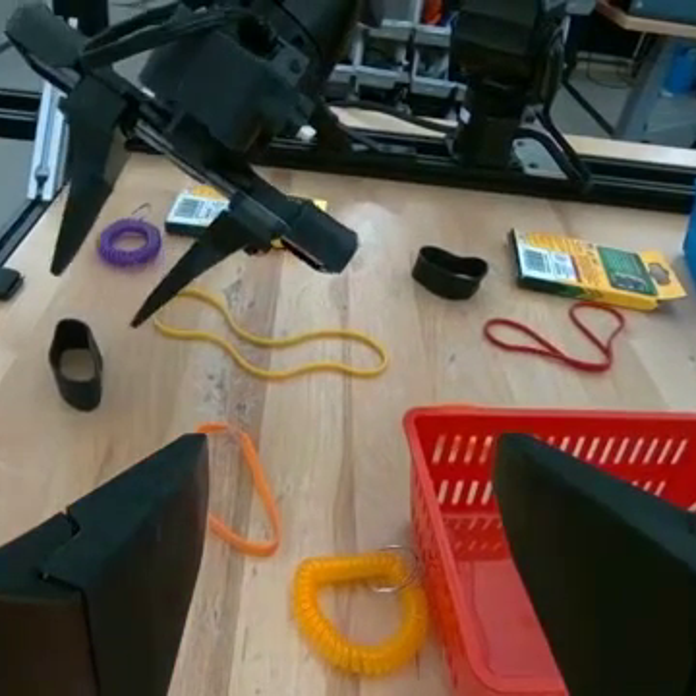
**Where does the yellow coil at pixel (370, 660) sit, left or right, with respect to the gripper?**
right

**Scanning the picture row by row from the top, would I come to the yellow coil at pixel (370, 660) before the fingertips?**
no

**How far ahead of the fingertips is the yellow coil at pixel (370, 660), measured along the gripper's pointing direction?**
3.2 inches

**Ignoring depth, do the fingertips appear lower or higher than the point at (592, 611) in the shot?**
higher

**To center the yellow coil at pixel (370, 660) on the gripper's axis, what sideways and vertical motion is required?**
right 0.8 inches / down 5.3 inches

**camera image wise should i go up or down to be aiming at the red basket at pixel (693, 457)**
down

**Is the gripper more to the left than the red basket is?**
yes

